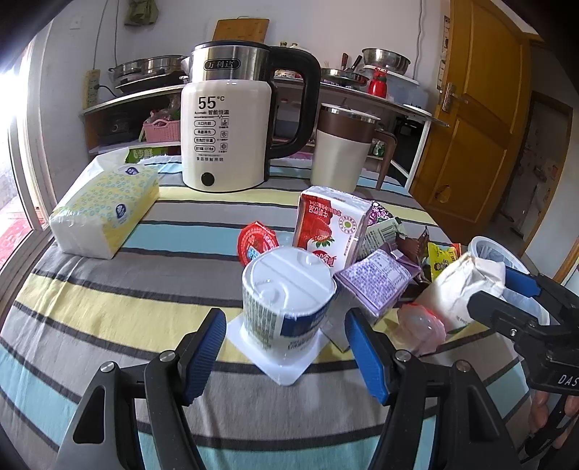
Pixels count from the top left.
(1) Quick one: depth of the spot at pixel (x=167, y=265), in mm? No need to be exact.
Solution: 184
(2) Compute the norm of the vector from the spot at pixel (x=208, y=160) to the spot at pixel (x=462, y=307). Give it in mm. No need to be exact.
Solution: 319
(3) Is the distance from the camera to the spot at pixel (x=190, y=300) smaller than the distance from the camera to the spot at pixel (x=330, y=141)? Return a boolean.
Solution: true
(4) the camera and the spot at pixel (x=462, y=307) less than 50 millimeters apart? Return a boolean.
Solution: false
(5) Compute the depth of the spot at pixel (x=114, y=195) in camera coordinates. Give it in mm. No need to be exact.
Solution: 176
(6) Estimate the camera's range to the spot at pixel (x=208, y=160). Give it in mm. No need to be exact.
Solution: 268
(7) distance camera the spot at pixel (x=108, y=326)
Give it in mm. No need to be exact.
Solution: 125
